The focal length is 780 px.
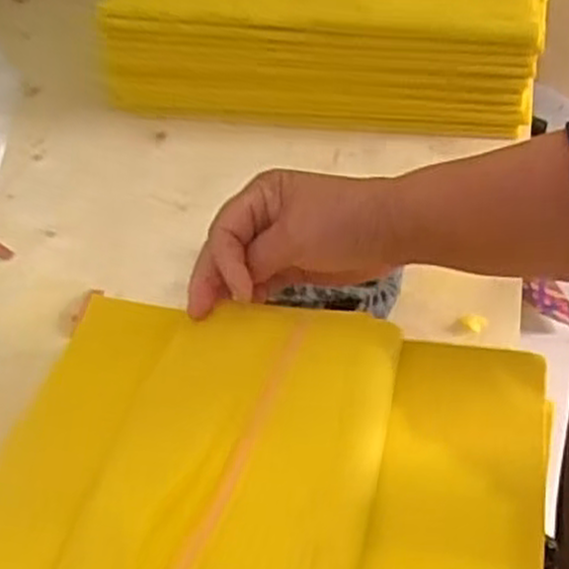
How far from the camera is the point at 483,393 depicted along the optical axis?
41.4 centimetres

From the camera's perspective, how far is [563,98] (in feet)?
3.205

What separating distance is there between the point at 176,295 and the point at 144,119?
0.759ft

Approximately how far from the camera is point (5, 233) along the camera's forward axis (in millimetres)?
650

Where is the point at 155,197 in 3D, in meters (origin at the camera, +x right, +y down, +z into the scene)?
(-0.104, -0.068, 0.665)

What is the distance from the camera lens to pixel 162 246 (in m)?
0.621

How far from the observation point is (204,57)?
71.2 centimetres

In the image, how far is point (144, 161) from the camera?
698 mm

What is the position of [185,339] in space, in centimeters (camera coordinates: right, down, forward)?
(-5.3, 3.2, 42.7)

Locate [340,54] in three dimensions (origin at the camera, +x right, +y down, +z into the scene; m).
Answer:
(0.049, -0.188, 0.684)

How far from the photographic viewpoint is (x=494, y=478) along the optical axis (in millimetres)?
370

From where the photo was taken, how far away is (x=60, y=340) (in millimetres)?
568

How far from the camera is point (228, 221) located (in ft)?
1.446
